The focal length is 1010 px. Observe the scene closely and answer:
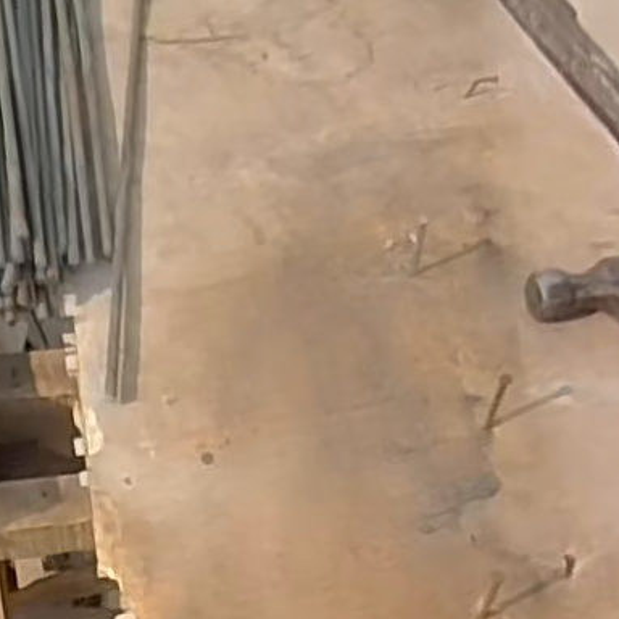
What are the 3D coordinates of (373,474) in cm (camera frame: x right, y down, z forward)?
(3.4, 9.1, 55.8)

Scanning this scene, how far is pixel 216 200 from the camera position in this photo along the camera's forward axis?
67.8 cm

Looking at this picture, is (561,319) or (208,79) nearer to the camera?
(561,319)

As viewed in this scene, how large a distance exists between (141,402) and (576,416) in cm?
24.5

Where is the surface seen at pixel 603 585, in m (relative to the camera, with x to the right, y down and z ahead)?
(0.146, 0.140, 0.527)

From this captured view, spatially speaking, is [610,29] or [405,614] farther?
[610,29]

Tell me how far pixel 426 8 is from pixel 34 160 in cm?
33.6

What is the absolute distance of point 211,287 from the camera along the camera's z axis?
631mm

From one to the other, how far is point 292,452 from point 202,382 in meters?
0.07

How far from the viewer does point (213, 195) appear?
0.68m

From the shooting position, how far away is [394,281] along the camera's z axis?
2.112 ft

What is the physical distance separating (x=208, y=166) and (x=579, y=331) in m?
0.26

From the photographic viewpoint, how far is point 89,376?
583mm

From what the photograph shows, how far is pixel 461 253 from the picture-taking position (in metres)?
0.66

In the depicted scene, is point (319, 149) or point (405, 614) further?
point (319, 149)

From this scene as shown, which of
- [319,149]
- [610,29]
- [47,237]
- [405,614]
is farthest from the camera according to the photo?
[610,29]

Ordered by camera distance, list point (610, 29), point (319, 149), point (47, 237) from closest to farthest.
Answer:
point (47, 237), point (319, 149), point (610, 29)

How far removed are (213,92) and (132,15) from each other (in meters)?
0.11

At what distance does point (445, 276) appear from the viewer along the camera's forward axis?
65.3 cm

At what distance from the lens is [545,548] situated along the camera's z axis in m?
0.54

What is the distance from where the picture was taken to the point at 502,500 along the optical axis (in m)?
0.56

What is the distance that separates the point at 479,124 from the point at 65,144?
0.938 ft

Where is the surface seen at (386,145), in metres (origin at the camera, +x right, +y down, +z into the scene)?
(0.050, -0.111, 0.721)
